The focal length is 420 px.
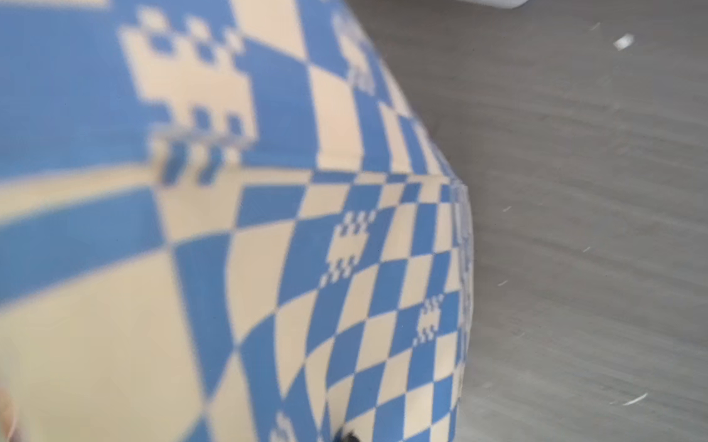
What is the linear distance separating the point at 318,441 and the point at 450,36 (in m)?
0.277

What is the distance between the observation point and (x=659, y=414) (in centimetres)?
26.2

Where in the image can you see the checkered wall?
(172, 226)

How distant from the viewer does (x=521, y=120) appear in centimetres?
28.2

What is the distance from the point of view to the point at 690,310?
259 mm

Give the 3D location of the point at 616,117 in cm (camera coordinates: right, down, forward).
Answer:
(16.8, -6.2, 27.0)

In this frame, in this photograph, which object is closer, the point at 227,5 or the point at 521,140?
the point at 227,5

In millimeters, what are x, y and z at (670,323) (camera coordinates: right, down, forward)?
(195, 59, 262)

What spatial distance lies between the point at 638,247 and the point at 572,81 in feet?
0.353

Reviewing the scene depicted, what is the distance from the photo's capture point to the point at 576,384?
273 mm

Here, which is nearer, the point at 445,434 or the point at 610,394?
the point at 445,434

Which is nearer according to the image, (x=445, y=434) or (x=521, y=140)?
(x=445, y=434)

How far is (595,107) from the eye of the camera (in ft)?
0.894

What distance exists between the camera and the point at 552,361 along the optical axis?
27.6cm

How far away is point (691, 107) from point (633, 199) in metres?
0.063

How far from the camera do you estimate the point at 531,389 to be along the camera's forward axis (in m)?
0.279

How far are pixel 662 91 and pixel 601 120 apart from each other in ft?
0.125

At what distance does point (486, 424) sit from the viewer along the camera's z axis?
0.284 meters
